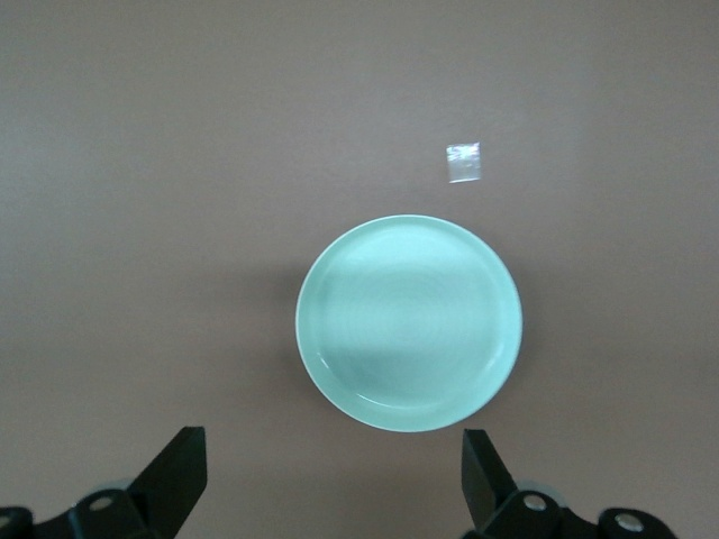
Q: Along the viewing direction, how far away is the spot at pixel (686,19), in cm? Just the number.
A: 33
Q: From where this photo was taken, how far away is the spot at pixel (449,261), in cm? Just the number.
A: 36
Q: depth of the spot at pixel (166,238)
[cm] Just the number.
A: 38
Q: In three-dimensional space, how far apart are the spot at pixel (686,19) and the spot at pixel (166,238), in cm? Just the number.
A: 45
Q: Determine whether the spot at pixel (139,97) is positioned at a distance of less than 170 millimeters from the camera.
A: no
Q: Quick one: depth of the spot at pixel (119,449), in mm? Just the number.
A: 409
